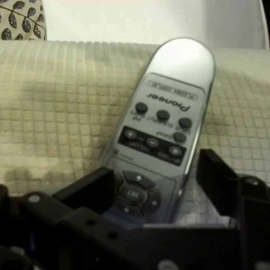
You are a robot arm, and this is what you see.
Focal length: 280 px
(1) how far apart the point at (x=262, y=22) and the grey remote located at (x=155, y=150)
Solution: 42.8 cm
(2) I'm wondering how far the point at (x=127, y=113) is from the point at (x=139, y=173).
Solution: 3.5 cm
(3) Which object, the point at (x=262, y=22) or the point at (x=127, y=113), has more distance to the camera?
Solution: The point at (x=262, y=22)
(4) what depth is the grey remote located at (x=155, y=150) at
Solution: 15.2 cm
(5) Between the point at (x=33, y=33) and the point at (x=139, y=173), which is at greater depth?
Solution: The point at (x=33, y=33)
